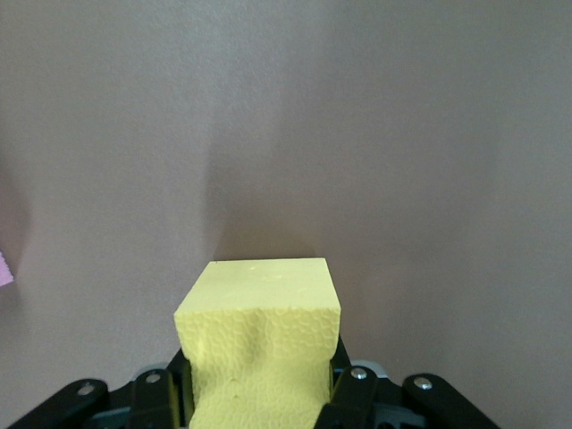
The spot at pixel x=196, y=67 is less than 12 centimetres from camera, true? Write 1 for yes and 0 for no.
0
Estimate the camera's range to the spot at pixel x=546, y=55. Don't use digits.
Seventeen centimetres.
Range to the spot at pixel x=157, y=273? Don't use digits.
Nineteen centimetres.
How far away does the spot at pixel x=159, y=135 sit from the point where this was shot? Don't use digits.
Seventeen centimetres.
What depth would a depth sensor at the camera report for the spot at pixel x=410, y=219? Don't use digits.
Eighteen centimetres.
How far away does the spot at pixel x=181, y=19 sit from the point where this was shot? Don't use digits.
Sixteen centimetres.
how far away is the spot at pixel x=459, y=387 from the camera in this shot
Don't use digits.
Twenty centimetres.
